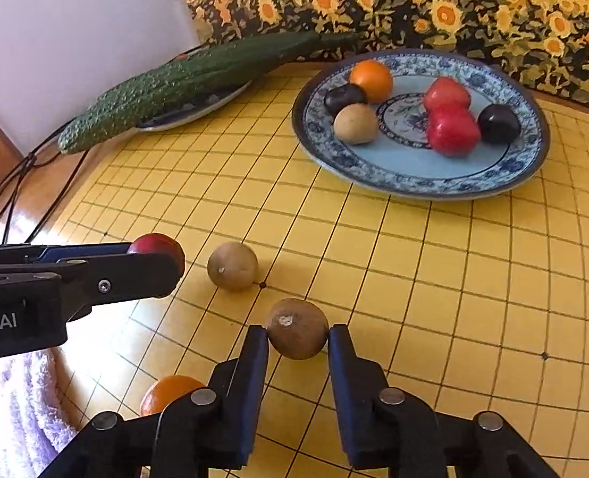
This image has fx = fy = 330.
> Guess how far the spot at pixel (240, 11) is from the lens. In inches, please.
About 11.2 inches
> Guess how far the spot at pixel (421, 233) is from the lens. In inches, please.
About 6.3 inches
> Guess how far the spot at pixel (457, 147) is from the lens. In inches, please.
About 6.4 inches
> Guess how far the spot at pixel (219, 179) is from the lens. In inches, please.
About 8.6 inches
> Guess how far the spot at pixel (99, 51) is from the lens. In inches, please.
About 13.2 inches
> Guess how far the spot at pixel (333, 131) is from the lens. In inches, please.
About 8.3 inches
